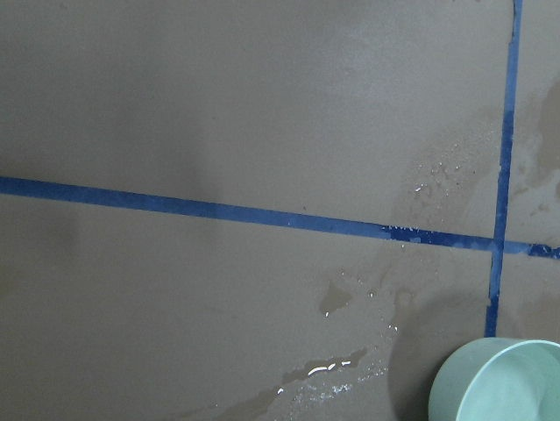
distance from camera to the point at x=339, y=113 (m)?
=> 0.279 meters
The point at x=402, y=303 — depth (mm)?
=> 290 millimeters
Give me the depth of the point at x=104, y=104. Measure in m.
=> 0.242 meters
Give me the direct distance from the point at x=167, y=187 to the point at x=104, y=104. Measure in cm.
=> 6.0 centimeters
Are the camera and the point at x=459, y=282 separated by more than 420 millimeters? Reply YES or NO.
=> NO
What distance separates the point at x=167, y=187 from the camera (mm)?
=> 250 millimeters
